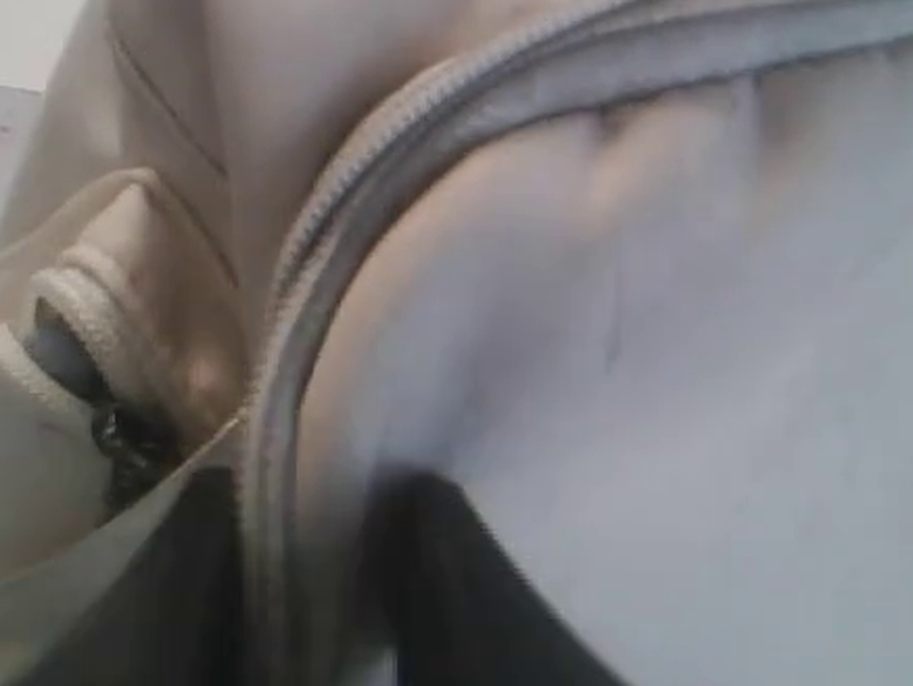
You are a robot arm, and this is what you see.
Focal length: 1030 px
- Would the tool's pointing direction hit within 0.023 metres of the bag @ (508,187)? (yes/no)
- no
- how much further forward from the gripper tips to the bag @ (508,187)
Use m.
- Still 0.007 metres.
